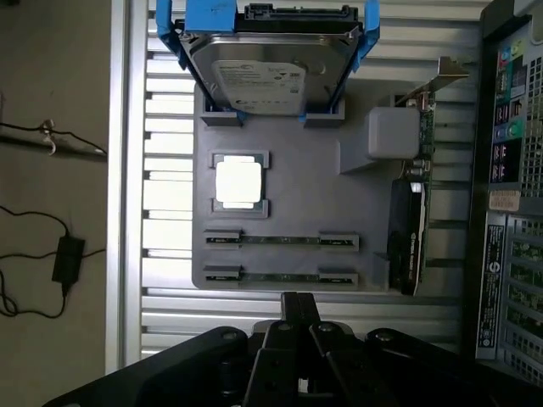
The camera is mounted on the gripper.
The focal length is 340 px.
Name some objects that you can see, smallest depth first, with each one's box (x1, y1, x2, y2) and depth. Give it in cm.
1. silver hard drive: [175, 4, 371, 115]; 20.1 cm
2. black graphics card: [387, 179, 426, 295]; 25.7 cm
3. gray plastic tray: [193, 81, 410, 292]; 32.4 cm
4. black power adapter: [52, 235, 85, 298]; 118.7 cm

